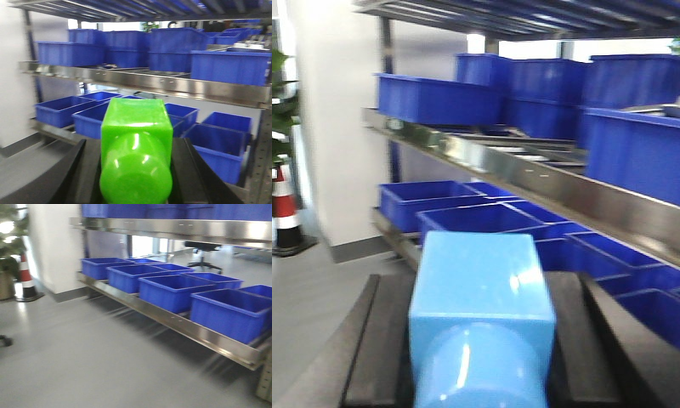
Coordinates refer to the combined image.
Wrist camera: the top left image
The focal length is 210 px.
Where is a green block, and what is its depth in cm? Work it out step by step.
Pixel: (134, 128)
Edges: (101, 150), (171, 151)
Apparent size = √((171 − 101)² + (151 − 150)²) = 70 px
Real size ≈ 3.2 cm
Depth = focal length × real size / apparent size = 210 × 3.2 / 70 = 9.6 cm
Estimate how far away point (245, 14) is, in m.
1.574
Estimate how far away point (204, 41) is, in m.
1.826
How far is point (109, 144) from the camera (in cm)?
9.2
